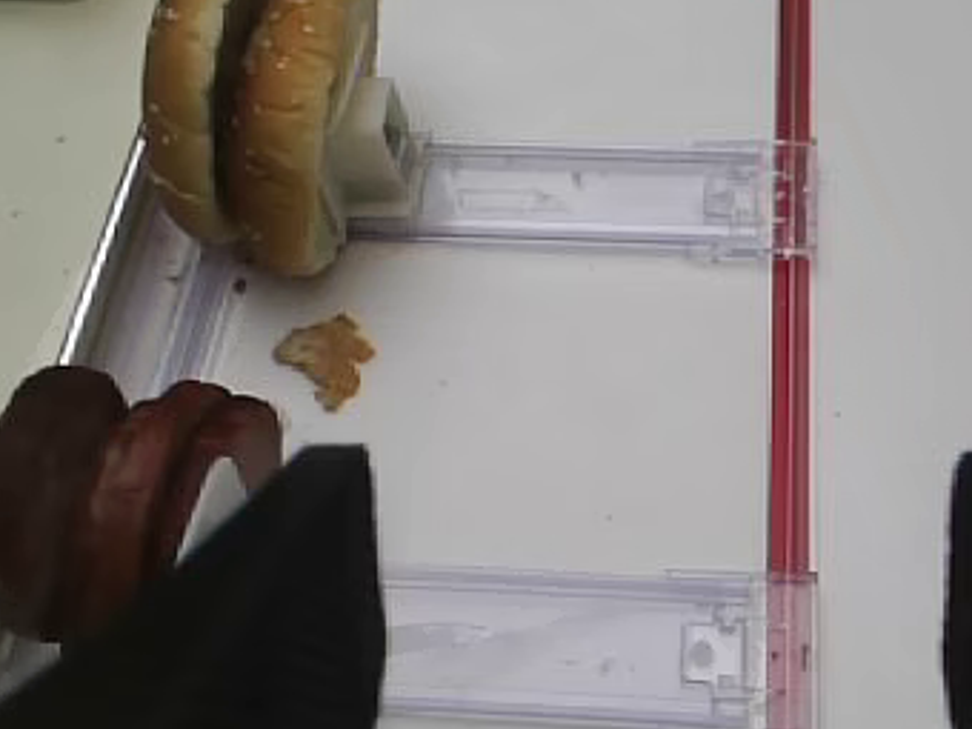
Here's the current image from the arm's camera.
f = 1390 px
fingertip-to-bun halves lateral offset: 9 centimetres left
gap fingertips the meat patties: 21 centimetres
